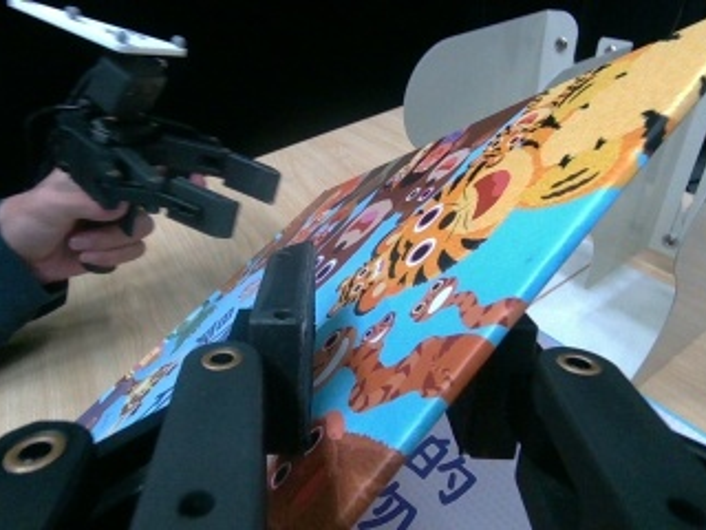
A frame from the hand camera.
Check whether the distance from the camera to the surface at (682, 270) is below 10 centimeters. Reply YES or NO. NO
Measure the surface at (696, 283) to the book at (473, 208), straight line. [centimeters] No need to be exact. About 21 centimeters
What's the spatial distance between the surface at (581, 252) and the surface at (168, 182) in centimeters? No need to be exact. About 32 centimeters
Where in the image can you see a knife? Not in the image
